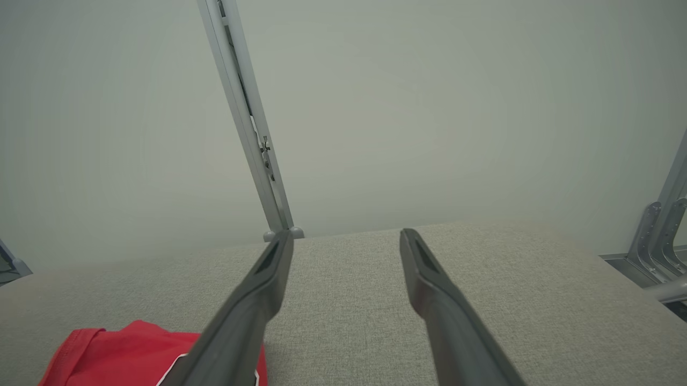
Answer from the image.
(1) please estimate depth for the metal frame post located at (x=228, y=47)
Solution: 57.3 centimeters
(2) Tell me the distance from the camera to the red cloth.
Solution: 23.4 centimeters
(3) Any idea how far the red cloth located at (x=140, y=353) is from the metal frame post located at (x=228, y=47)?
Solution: 60.4 centimeters
